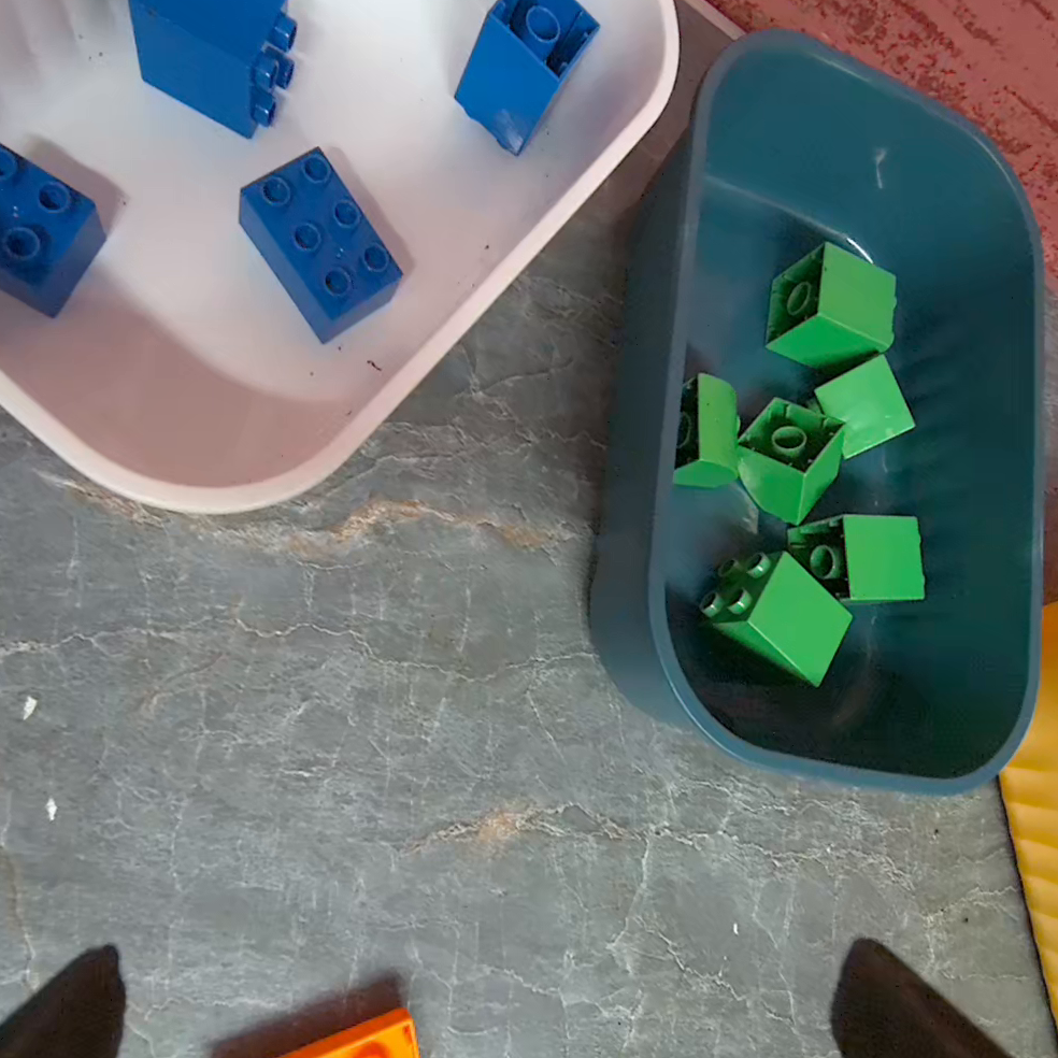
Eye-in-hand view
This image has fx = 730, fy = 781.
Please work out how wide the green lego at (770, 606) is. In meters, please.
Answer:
Around 0.035 m, I'd say.
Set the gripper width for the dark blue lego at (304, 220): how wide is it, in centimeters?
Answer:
Around 3.5 cm, I'd say.
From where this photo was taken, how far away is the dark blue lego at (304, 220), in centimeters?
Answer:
Approximately 23.4 cm.
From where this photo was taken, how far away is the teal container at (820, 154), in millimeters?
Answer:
It's 300 mm away.
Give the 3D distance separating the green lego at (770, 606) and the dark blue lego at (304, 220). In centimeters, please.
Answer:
roughly 20.4 cm
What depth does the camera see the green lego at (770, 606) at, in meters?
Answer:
0.267 m, roughly.
